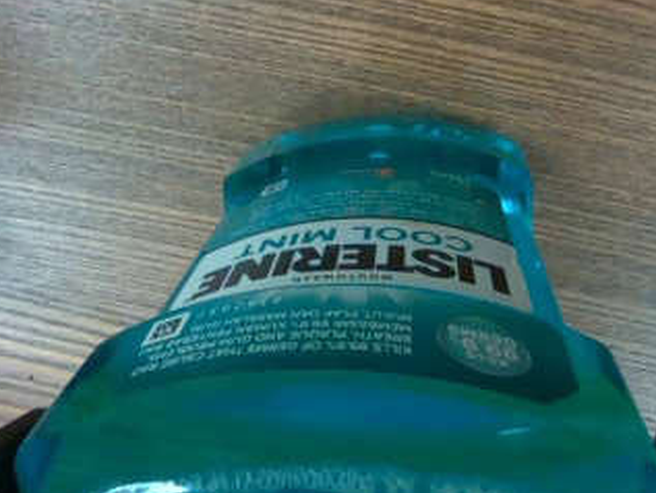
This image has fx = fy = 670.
1. At what distance from the camera does the spot at pixel (98, 32) appear?
The estimated depth of the spot at pixel (98, 32) from the camera is 185 millimetres.
2. Guess how far the spot at pixel (406, 409) is from the lens.
The scene depth at the spot at pixel (406, 409) is 65 millimetres.
3. I want to know how far the spot at pixel (42, 150) is from the camera.
In camera coordinates, the spot at pixel (42, 150) has a depth of 202 millimetres.
4. What is the distance between the camera and the spot at pixel (654, 32)?
By my estimate, the spot at pixel (654, 32) is 165 millimetres from the camera.
5. From this vantage point, how far off is the spot at pixel (106, 191)?
The estimated depth of the spot at pixel (106, 191) from the camera is 205 millimetres.
6. depth of the spot at pixel (452, 299)
Along the camera's viewing axis, the spot at pixel (452, 299) is 81 millimetres out.
